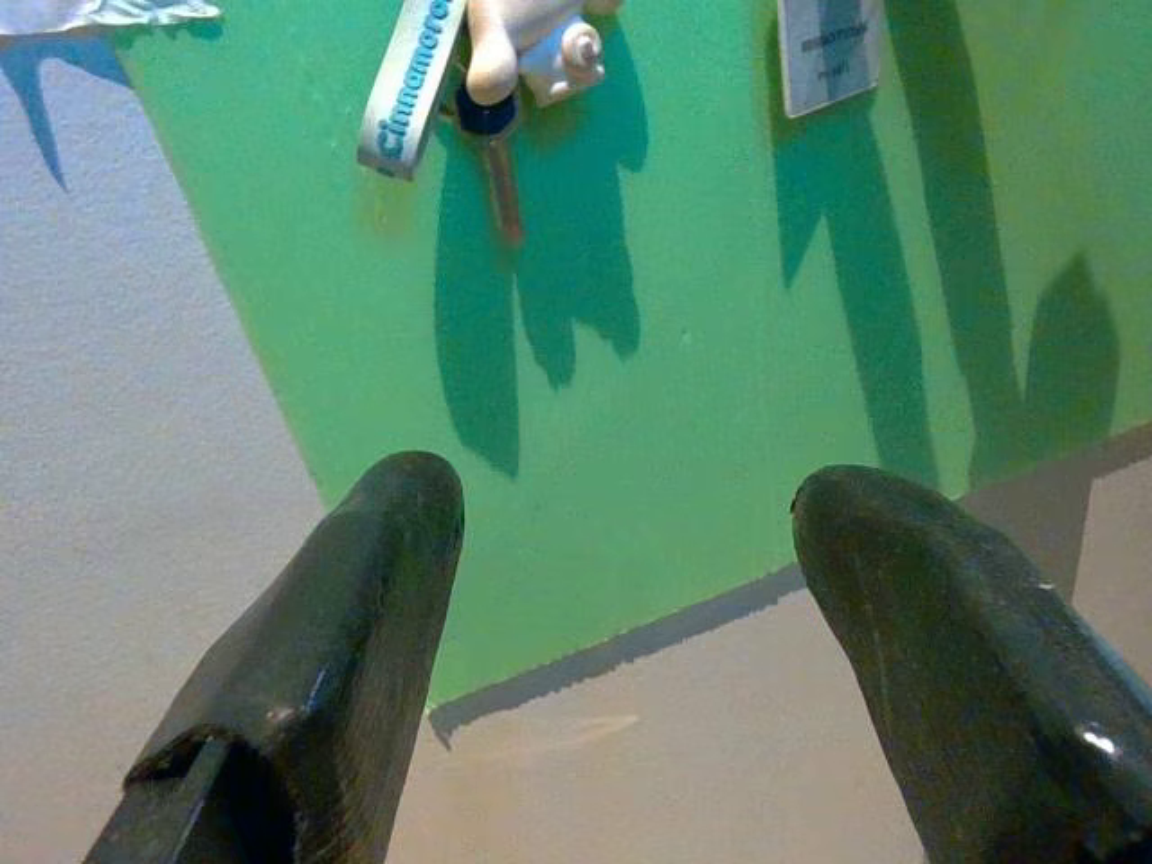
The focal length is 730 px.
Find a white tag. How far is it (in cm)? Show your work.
Pixel: (402, 108)
Edges: (378, 73), (442, 92)
Apparent size = √((442 - 378)² + (92 - 73)²) = 67 px
Real size ≈ 1.5 cm
Depth = focal length · real size / apparent size = 730 · 1.5 / 67 = 16.3 cm
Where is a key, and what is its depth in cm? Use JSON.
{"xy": [490, 125], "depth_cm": 19.2}
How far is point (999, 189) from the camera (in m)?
0.27
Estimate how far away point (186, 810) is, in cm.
5.3
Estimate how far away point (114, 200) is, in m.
0.19
